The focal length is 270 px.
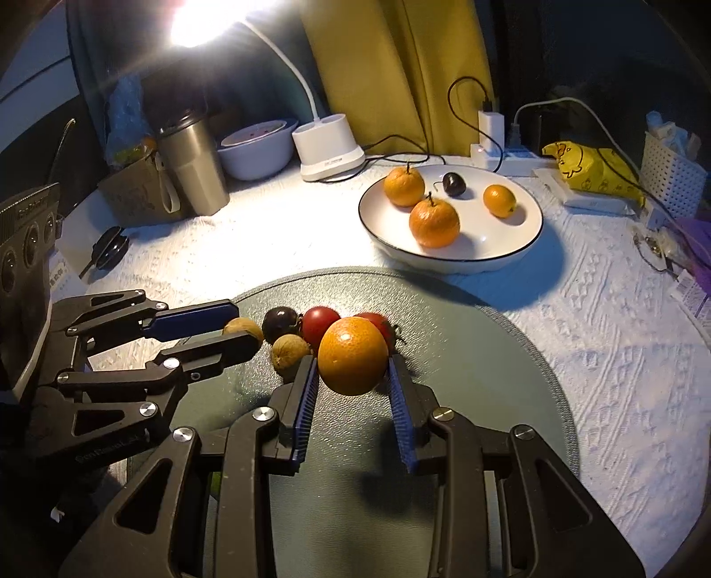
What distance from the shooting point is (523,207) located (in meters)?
0.23

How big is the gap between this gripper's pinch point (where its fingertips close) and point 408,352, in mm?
54

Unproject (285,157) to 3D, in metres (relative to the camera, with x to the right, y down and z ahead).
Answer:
(-0.111, -0.224, 0.414)

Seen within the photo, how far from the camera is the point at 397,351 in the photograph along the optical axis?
0.563 feet

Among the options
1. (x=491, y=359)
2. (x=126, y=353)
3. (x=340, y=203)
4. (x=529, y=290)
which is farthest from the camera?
(x=340, y=203)

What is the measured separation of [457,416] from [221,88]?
619mm

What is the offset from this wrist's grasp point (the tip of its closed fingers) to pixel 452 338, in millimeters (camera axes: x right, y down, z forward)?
(65, -5, 40)

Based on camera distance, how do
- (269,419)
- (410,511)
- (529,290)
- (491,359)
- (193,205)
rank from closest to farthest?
1. (269,419)
2. (410,511)
3. (491,359)
4. (529,290)
5. (193,205)

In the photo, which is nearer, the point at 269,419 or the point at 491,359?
the point at 269,419

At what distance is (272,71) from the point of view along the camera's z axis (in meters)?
0.31

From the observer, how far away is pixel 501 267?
0.606 ft

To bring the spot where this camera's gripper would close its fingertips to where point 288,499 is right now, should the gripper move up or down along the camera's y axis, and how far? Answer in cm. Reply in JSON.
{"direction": "down", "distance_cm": 7.9}

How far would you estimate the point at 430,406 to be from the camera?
0.09m

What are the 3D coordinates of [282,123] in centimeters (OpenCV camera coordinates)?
(-12.5, -29.9, 41.4)

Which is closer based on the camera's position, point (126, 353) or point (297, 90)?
point (126, 353)

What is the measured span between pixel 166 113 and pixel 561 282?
638 mm

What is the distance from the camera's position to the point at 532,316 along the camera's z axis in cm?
16.8

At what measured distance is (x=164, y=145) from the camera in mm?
274

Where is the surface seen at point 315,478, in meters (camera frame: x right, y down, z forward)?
(-0.020, 0.103, 0.124)

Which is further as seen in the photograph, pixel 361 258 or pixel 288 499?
pixel 361 258

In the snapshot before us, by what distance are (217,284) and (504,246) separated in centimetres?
27.7

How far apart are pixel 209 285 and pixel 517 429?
11.15 inches

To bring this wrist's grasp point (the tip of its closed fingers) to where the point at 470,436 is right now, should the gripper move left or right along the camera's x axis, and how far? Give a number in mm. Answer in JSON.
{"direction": "right", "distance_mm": 33}

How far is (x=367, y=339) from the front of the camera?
0.11m

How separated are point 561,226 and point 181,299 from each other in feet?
1.36

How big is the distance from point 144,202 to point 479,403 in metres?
0.54

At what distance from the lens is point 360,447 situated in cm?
13.4
